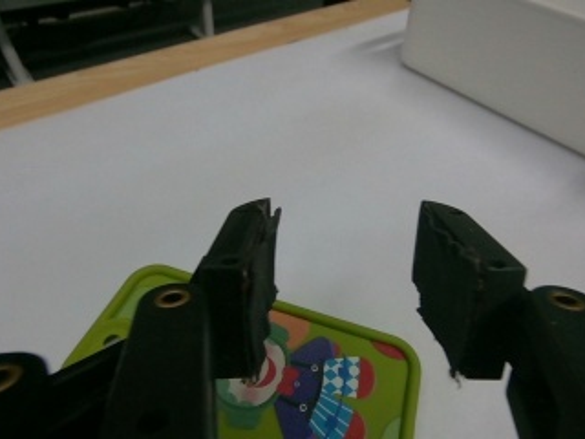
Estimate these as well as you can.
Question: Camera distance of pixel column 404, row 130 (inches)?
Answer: 12.9 in.

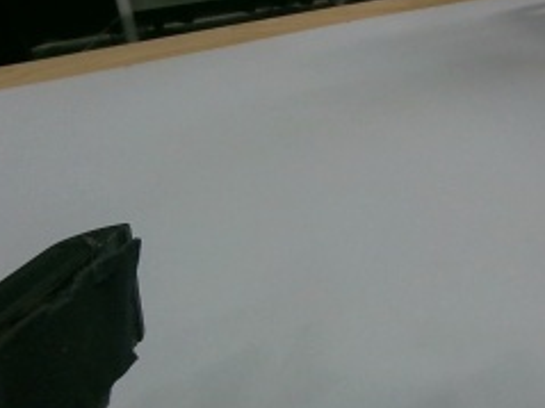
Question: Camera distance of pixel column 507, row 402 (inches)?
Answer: 6.4 in.

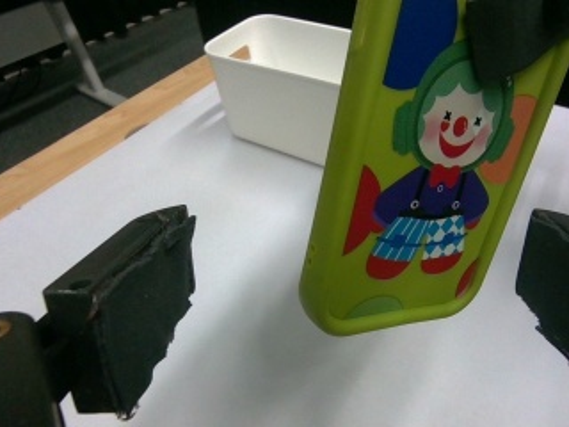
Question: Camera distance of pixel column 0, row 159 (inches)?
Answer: 60.1 in.

